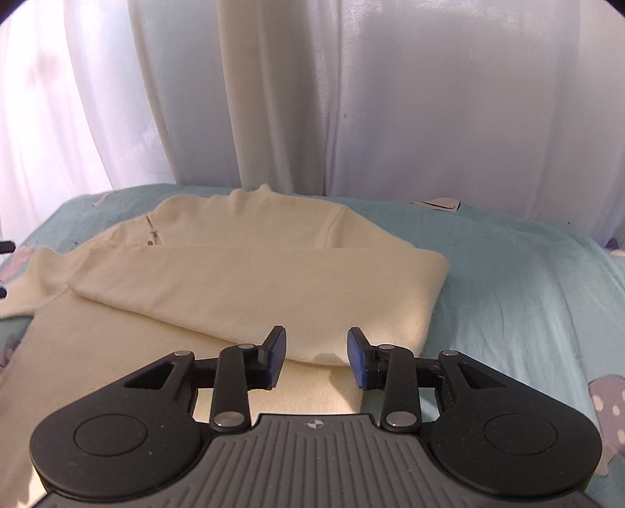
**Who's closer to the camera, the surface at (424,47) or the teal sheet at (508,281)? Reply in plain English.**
Going with the teal sheet at (508,281).

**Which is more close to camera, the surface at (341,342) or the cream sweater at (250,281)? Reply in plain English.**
The surface at (341,342).

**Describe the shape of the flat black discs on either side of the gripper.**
Round, like circles

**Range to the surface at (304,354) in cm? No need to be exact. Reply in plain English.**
The surface at (304,354) sits about 18cm away.

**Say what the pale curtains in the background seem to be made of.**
They seem to be made of a thin, slightly sheer fabric.

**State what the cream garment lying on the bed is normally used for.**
It is normally worn on the upper body to keep a person warm.

